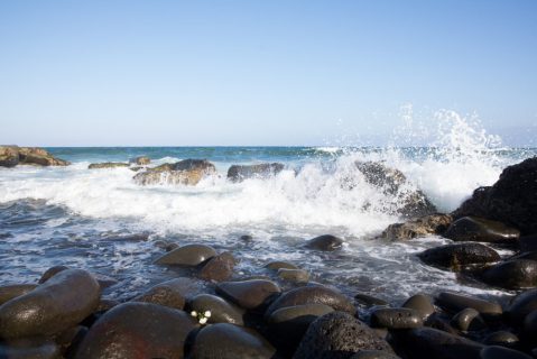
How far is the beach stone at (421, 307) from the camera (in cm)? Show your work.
Opposite edges: (409, 297), (434, 312)
Real span: about 28.0 cm
Apparent span = sqrt((434 - 409)^2 + (312 - 297)^2) = 29 px
Focal length: about 420 px
Distance from the camera = focal length * real span / apparent span = 420 * 28.0 / 29 = 405.5 cm
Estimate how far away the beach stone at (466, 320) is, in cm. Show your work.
Opposite edges: (452, 321), (484, 321)
Real span: about 29.4 cm
Apparent span = 484 - 452 = 32 px
Distance from the camera = focal length * real span / apparent span = 420 * 29.4 / 32 = 385.9 cm
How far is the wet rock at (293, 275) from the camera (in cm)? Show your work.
Opposite edges: (277, 275), (310, 275)
Real span: about 39.4 cm
Apparent span = 310 - 277 = 33 px
Distance from the camera = focal length * real span / apparent span = 420 * 39.4 / 33 = 501.5 cm
